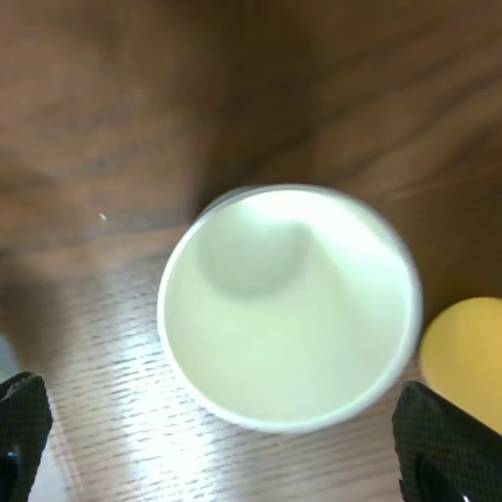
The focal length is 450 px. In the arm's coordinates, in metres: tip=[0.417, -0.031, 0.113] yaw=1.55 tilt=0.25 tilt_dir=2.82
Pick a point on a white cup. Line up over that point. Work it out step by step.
White cup: pixel (289, 299)
Spot straight below the gripper: (196, 276)
Error right in the picture ≈ 0.044 m
Error up in the picture ≈ -0.011 m
Picture right, in the arm's axes = (cos(yaw), sin(yaw)) = (cos(1.55), sin(1.55)) = (0.021, 1.000)
Picture up, in the arm's axes = (-sin(yaw), cos(yaw)) = (-1.000, 0.021)
Move = error right × picture right + error up × picture up = 0.044 × (0.021, 1.000) + (-0.011) × (-1.000, 0.021) = (0.012, 0.044) m
New position = tip + move = (0.417, -0.031) + (0.012, 0.044) = (0.429, 0.013) m
Length of the move = √(0.012² + 0.044²) = 0.046 m
Lined up before the move (within 0.02 m)? 0.046 ≥ 0.02, so no
